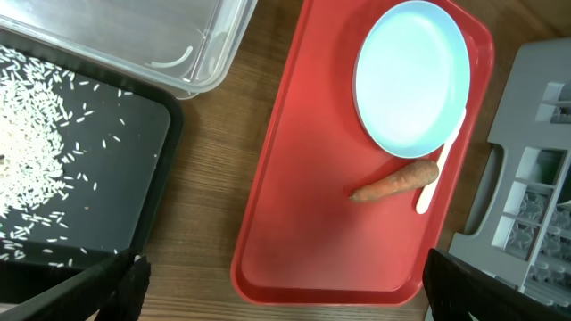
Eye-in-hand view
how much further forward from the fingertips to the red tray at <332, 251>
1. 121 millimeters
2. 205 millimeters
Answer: 2
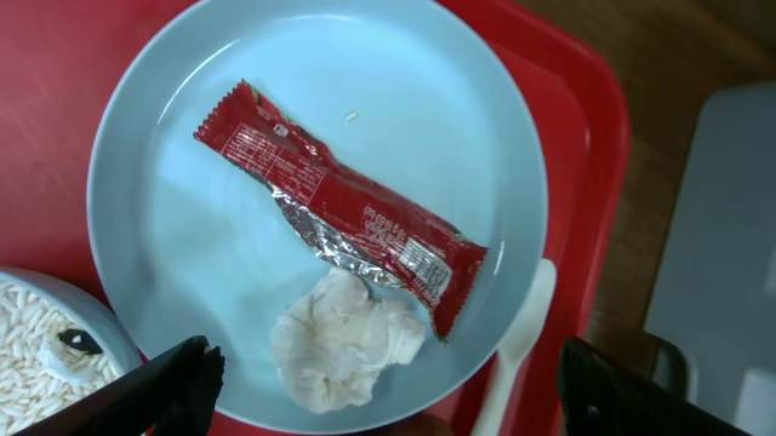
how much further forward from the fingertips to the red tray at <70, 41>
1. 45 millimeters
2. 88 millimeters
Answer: 2
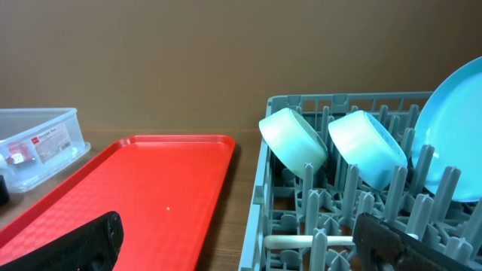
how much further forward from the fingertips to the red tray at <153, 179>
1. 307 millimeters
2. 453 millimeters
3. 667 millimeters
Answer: 1
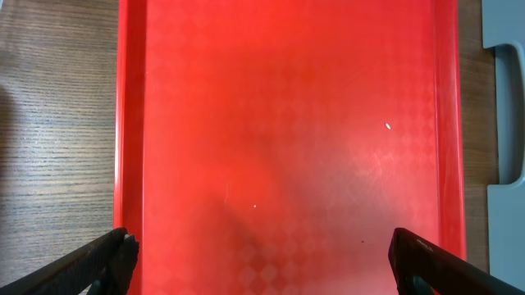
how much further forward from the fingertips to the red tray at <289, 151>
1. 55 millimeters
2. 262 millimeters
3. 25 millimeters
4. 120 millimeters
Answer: 4
